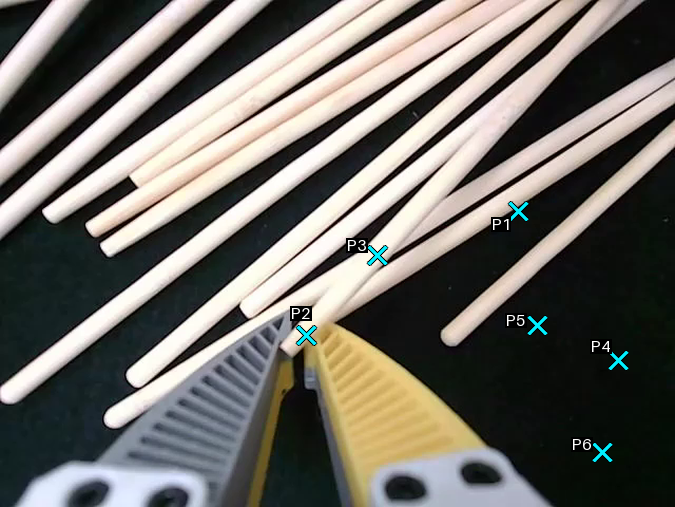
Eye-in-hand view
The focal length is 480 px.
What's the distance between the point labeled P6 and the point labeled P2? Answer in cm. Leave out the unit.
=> 9.1
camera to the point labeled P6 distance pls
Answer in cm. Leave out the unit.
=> 13.3
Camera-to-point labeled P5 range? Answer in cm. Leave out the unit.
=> 13.3
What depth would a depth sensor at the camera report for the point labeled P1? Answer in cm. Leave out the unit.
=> 13.4
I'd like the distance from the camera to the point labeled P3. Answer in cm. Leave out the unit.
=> 11.8
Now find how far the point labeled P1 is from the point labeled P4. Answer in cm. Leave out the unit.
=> 5.0
